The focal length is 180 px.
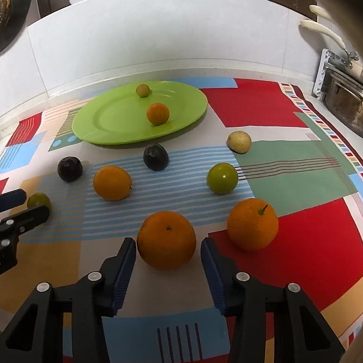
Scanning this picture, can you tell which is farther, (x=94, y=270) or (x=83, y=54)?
(x=83, y=54)

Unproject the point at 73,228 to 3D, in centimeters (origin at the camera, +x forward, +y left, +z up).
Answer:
(14.4, 10.1, -4.3)

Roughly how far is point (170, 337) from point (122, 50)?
0.437m

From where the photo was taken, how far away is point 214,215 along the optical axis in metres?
0.153

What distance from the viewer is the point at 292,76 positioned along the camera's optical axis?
359mm

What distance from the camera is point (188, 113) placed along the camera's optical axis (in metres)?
0.241

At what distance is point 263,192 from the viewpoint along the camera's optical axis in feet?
0.552

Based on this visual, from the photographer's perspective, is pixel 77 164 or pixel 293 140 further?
pixel 293 140

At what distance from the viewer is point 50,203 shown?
0.154 m

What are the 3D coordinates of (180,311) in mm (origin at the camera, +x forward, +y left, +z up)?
(102, -1, -89)

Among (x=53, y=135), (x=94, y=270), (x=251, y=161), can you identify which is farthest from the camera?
(x=53, y=135)

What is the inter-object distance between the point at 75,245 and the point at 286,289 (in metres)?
0.160

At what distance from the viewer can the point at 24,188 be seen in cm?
18.0

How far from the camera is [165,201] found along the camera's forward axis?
16.3 cm

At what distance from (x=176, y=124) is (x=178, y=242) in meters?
0.159

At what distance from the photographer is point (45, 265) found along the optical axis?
0.117 metres

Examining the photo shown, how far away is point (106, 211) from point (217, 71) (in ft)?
1.192
